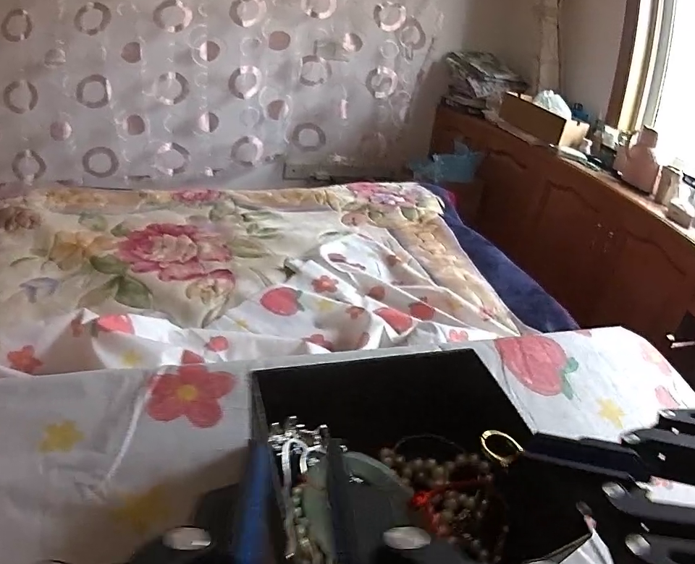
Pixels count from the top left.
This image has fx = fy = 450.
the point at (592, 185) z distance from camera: 54 in.
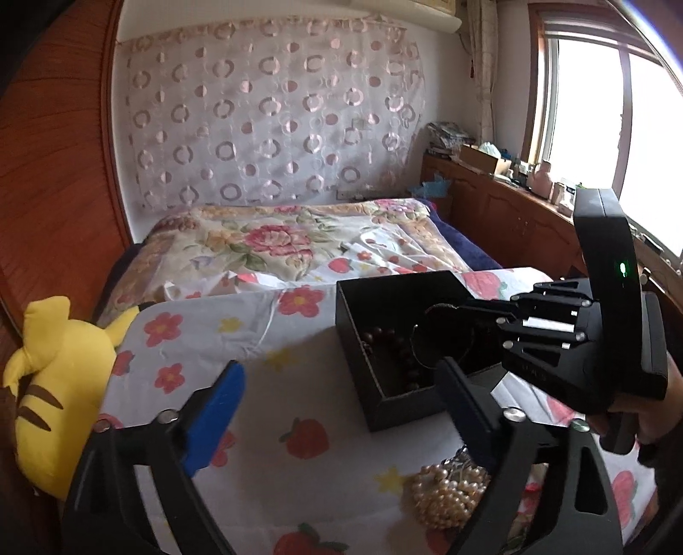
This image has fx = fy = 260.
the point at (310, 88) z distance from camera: 57 in.
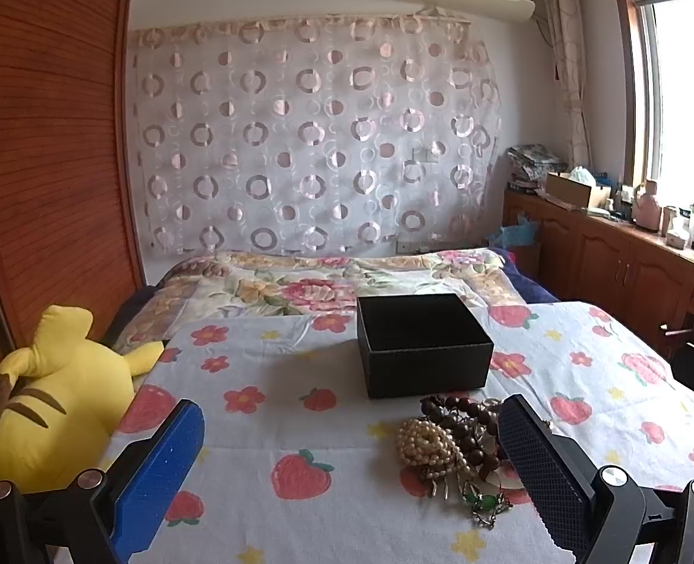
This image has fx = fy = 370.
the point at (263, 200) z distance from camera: 84 in.
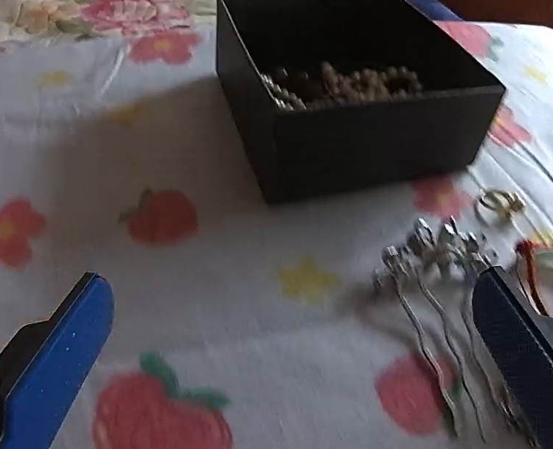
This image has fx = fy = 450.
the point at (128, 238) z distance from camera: 8 in.
